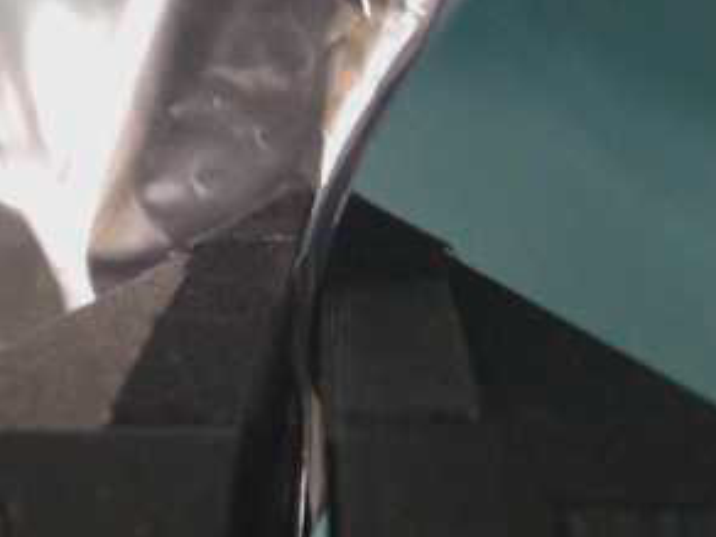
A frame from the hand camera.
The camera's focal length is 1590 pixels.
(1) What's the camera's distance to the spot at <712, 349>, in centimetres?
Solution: 19.5 cm.
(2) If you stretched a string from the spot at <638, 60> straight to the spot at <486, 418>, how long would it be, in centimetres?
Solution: 10.4 cm.
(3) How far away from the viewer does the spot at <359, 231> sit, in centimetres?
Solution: 13.4 cm.
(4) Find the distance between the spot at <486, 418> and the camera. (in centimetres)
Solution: 9.3 cm.
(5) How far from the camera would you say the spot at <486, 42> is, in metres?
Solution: 0.197 m.
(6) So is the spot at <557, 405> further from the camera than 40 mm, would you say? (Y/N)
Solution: Y.
